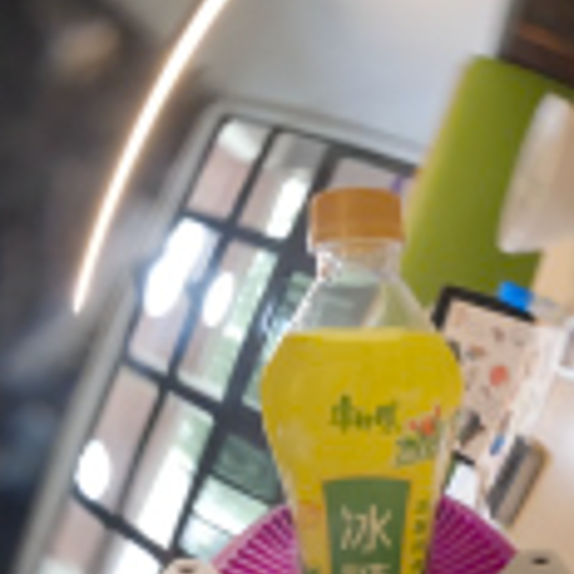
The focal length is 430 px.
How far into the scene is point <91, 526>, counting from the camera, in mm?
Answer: approx. 2961 millimetres
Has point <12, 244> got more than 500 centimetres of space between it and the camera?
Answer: no
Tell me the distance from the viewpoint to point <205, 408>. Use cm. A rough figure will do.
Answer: approx. 310 centimetres
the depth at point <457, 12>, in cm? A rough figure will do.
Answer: approx. 128 centimetres
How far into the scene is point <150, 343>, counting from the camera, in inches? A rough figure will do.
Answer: approx. 130 inches
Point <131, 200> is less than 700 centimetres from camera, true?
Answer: yes
